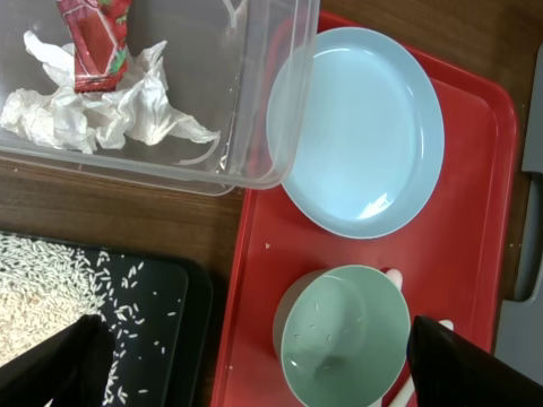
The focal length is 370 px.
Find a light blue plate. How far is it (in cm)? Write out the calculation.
Position in the image: (359, 184)
Edge pixels: (347, 237), (393, 41)
Size in the image = sqrt((393 - 347)**2 + (237 - 41)**2) = 201 px
Physical size ~ 18.3 cm
Depth = focal length * physical size / size in the image = 370 * 18.3 / 201 = 33.7 cm
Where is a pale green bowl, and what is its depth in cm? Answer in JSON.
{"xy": [342, 328], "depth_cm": 33.4}
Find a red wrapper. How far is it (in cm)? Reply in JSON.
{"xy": [95, 18], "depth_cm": 22.5}
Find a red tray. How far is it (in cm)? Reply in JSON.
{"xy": [445, 250], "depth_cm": 38.2}
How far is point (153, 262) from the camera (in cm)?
27.6
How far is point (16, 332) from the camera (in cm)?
24.3
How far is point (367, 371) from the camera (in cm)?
31.6
